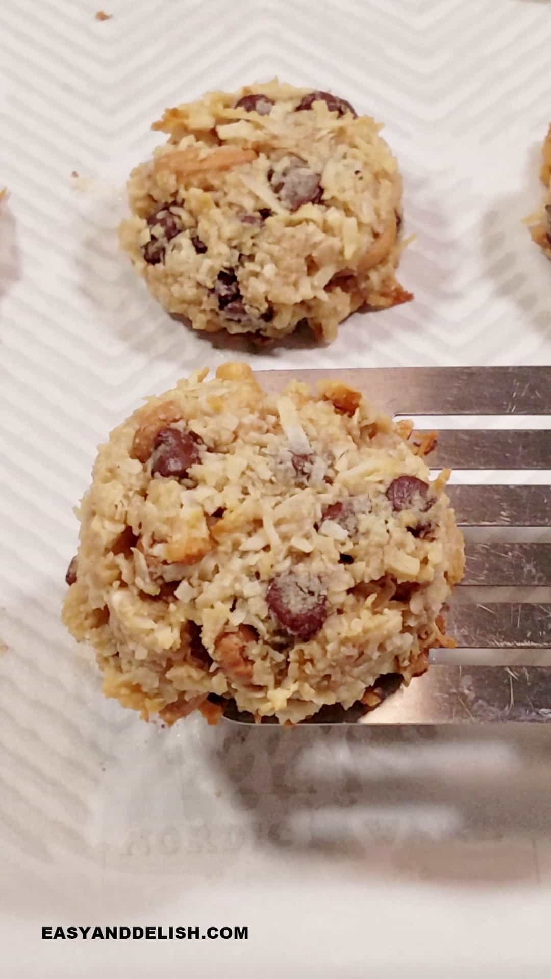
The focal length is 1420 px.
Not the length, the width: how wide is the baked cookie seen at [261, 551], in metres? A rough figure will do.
0.06 metres.
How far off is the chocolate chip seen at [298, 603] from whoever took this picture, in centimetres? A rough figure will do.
21 centimetres.
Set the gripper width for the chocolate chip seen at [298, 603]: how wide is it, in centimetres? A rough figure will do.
1 centimetre.
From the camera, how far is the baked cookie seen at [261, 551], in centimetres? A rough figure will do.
21 centimetres.
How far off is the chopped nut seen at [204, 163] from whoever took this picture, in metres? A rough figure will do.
0.27 metres.
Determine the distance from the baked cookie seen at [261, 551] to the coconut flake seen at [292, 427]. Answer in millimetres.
22 millimetres.
